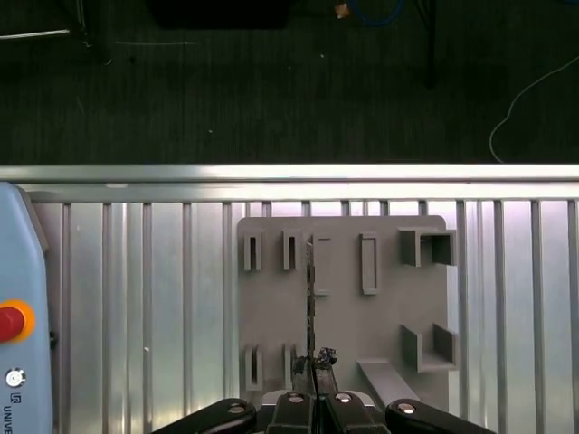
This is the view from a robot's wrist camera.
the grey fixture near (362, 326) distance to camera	13.8 inches
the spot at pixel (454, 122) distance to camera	46.3 inches
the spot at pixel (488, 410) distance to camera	14.2 inches
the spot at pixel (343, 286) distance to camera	13.8 inches
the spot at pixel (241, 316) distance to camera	13.7 inches
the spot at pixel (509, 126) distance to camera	46.7 inches
